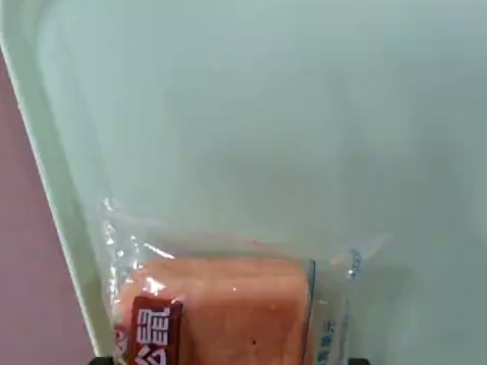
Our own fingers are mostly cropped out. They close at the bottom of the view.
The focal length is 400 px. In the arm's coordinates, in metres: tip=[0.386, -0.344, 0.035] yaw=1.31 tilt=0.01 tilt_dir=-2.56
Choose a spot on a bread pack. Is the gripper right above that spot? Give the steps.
Bread pack: at (222, 363)
Spot straight below the gripper: (233, 364)
Gap right in the picture ~ -0.003 m
Gap up in the picture ~ 0.005 m
Picture right, in the arm's axes = (cos(yaw), sin(yaw)) = (cos(1.31), sin(1.31)) = (0.258, 0.966)
Picture up, in the arm's axes = (-sin(yaw), cos(yaw)) = (-0.966, 0.258)
Move = gap right * picture right + gap up * picture up = -0.003 * (0.258, 0.966) + 0.005 * (-0.966, 0.258) = (-0.006, -0.002) m
Target = tip + move = (0.386, -0.344) + (-0.006, -0.002) = (0.380, -0.346) m
Distance to move = sqrt((-0.006)**2 + (-0.002)**2) = 0.006 m
Lined up (within 0.02 m)? 0.006 < 0.02, so yes
